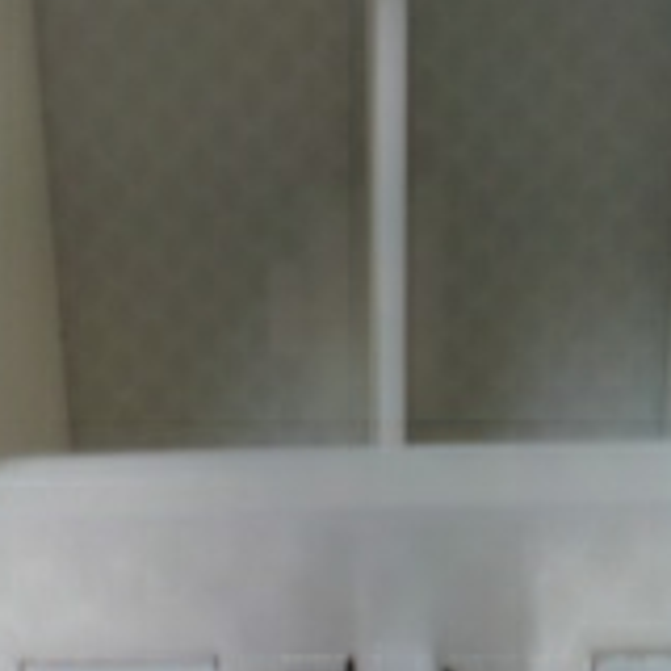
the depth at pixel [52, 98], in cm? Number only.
12.8
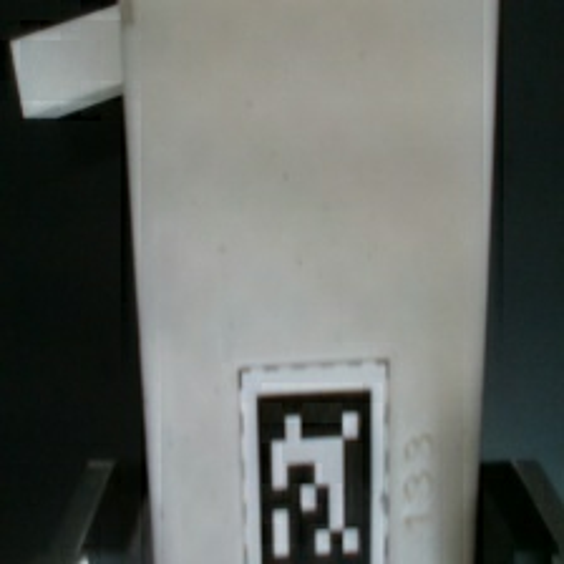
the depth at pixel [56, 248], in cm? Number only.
23.1
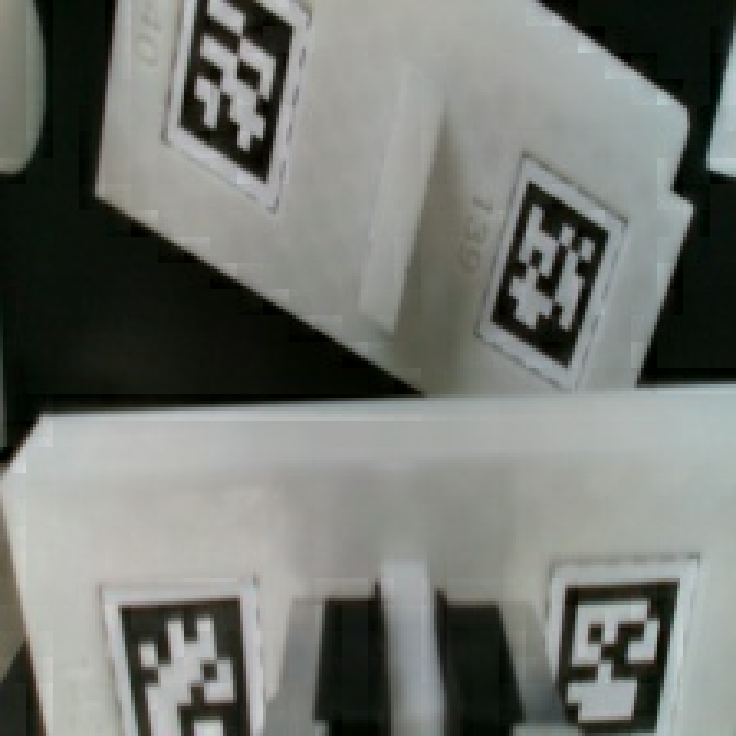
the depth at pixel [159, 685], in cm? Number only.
11.0
